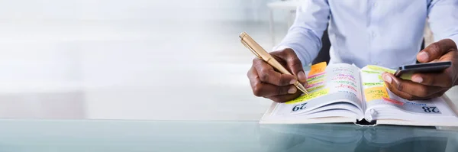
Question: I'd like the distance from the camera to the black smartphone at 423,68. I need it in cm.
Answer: 121.4 centimetres

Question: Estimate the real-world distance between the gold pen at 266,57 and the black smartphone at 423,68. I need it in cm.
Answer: 26.1 centimetres

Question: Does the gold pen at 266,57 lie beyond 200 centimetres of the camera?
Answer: no

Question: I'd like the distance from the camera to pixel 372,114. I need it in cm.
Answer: 122.2 centimetres

